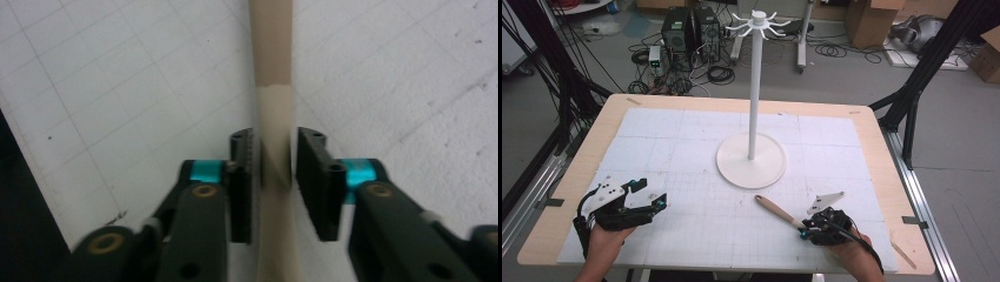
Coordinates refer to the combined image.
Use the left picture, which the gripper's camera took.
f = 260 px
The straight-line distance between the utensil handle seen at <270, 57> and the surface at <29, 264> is 132 millimetres.
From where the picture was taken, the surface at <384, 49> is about 123 millimetres away.
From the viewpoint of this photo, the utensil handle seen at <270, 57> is 96 millimetres away.
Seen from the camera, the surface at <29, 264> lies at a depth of 108 millimetres.
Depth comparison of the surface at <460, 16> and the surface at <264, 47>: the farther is the surface at <460, 16>.
